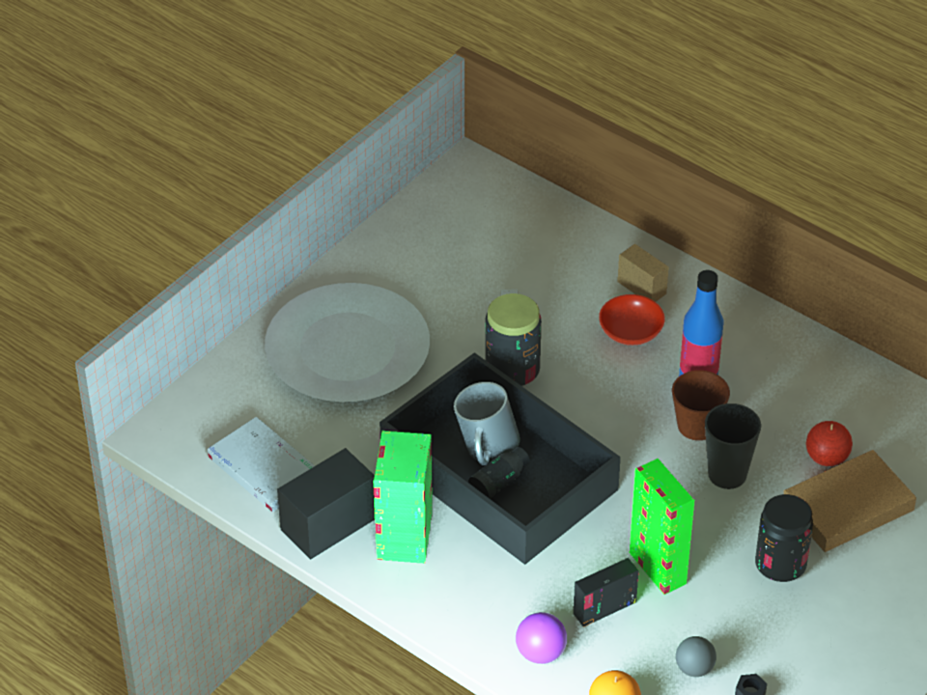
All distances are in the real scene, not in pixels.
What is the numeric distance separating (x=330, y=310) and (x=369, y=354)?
0.374ft

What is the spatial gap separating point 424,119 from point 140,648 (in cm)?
99.5

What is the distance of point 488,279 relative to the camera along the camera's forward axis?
411.3cm

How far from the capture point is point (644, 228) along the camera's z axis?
4.19 metres

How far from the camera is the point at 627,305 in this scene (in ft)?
13.29

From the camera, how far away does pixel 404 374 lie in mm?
3952

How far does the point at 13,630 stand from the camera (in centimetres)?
464.1

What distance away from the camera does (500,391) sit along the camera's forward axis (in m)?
3.81

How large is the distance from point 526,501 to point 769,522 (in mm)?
380

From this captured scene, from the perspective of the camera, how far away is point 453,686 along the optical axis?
4.55 meters

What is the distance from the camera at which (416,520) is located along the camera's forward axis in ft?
11.95

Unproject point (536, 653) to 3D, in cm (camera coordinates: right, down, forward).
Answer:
(10.1, 42.3, 354.2)

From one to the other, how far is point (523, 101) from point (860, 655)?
1.12 meters

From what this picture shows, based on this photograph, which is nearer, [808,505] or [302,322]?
[808,505]

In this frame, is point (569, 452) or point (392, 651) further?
point (392, 651)

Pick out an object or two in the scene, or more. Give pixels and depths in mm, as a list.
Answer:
- cup (697, 401): 3901 mm
- bowl (632, 319): 4046 mm

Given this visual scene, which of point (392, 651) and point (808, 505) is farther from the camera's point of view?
point (392, 651)

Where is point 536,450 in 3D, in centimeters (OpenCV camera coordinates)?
(11.0, 15.4, 385.7)
